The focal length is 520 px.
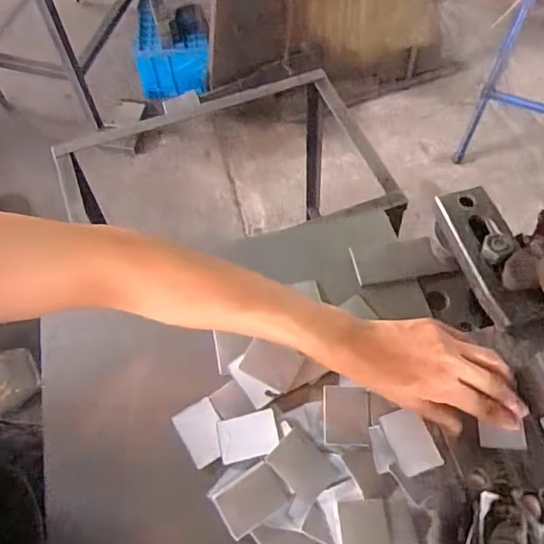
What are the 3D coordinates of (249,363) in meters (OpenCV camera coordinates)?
(-0.020, 0.079, 0.448)

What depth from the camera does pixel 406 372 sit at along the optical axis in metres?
0.371

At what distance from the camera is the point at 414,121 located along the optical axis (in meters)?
1.662

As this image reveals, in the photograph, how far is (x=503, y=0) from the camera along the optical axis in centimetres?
203.1

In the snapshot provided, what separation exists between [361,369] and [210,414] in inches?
5.19

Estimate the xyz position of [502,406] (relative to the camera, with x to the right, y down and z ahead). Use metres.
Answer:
(0.168, 0.098, 0.379)

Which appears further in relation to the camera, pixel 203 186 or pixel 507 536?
pixel 203 186

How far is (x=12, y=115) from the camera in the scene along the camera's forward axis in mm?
1685

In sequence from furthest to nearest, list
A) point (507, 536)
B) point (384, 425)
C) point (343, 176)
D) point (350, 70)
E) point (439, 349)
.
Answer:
point (350, 70) > point (343, 176) > point (384, 425) > point (439, 349) > point (507, 536)

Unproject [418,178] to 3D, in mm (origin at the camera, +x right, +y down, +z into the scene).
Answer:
(447, -284, 1584)

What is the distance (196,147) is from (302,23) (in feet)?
1.621

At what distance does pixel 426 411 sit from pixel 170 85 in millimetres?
1540

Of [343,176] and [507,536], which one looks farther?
[343,176]

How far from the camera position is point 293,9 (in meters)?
1.533

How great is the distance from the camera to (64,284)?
1.033 ft

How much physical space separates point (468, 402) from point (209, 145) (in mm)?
1400

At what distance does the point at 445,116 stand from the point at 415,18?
0.332 meters

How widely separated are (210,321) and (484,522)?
22.1 centimetres

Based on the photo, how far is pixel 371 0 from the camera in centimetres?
151.6

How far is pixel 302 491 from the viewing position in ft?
1.287

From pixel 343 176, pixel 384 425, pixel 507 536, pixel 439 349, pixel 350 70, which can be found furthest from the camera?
pixel 350 70

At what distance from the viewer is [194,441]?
418 mm

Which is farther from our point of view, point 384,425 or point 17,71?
point 17,71
